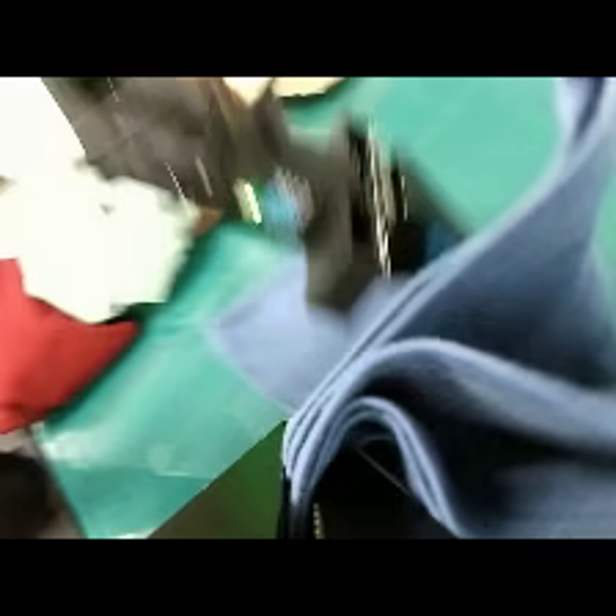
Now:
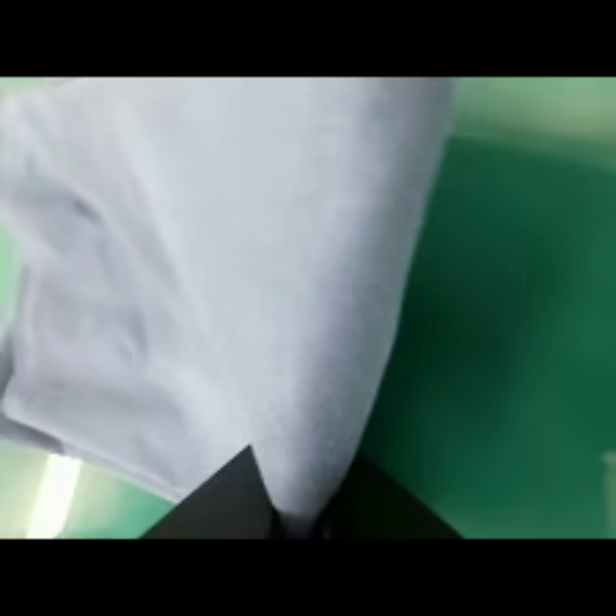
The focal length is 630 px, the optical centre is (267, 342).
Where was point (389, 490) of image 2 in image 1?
on the gripper
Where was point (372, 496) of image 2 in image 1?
on the gripper
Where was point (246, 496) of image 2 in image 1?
on the gripper
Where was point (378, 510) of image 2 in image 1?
on the gripper
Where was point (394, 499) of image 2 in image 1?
on the gripper
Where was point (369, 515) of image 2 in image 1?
on the gripper
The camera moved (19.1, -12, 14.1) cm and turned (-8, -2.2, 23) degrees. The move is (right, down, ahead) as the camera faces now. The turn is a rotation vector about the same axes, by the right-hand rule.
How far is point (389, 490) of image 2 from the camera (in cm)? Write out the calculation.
Same point in image 1: it moves with the camera, so can't triangulate
Depth ≈ 12.2 cm
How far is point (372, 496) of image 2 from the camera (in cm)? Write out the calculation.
Same point in image 1: it moves with the camera, so can't triangulate
Depth ≈ 11.9 cm
